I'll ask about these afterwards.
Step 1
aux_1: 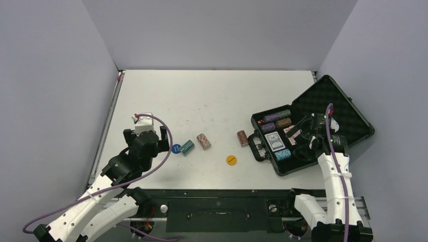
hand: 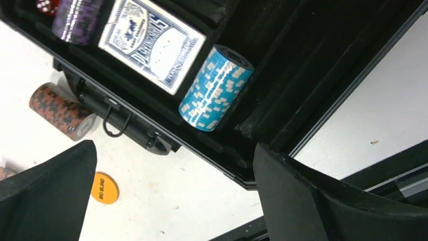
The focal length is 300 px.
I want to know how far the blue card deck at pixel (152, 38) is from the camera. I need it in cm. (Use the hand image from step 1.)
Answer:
27.1
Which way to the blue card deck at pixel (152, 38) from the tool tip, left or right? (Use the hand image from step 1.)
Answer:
left
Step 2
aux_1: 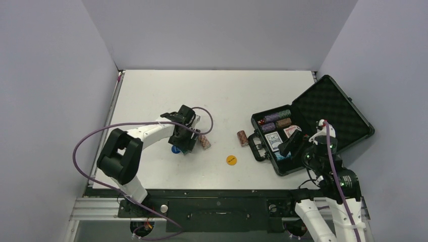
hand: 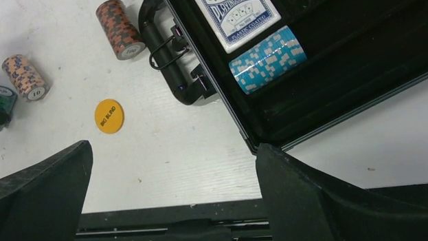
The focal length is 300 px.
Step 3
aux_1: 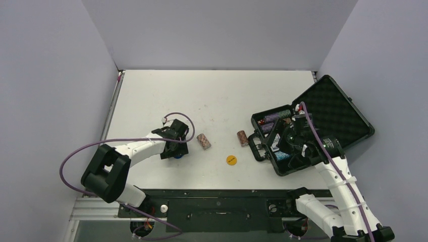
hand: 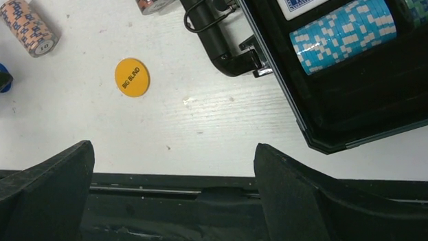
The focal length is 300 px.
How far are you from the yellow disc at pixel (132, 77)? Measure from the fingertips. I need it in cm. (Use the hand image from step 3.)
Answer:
23.0
